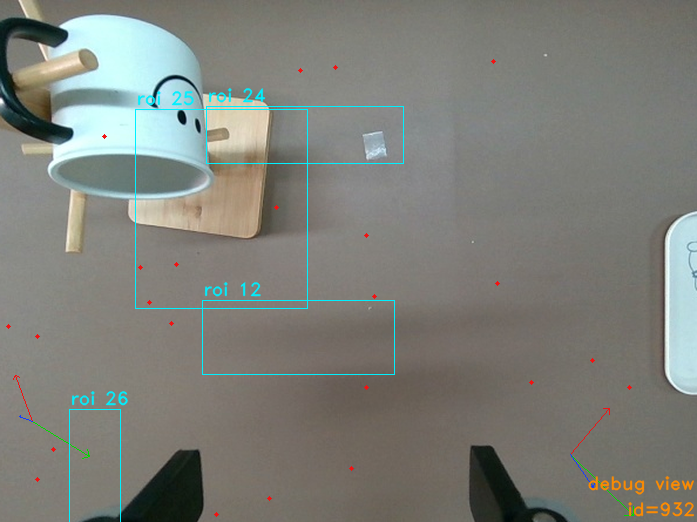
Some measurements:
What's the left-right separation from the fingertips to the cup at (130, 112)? Left by 12.5 centimeters
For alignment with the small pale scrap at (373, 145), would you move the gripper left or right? Right
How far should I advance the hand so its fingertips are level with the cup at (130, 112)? 10.7 centimeters
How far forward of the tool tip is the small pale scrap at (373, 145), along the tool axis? 38.8 centimeters
